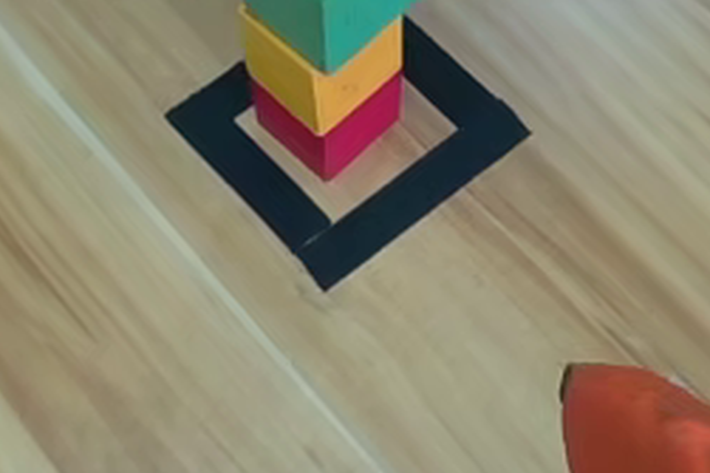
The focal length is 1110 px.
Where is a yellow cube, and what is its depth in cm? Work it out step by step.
Location: (318, 94)
Edge pixels: (247, 67), (385, 80)
Size in pixels = sqrt((385 - 247)**2 + (80 - 67)**2) = 139 px
True size ~ 5.0 cm
Distance = focal length * true size / size in pixels = 1110 * 5.0 / 139 = 39.9 cm
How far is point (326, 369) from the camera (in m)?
0.41
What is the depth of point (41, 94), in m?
0.46
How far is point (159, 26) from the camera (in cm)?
46.6
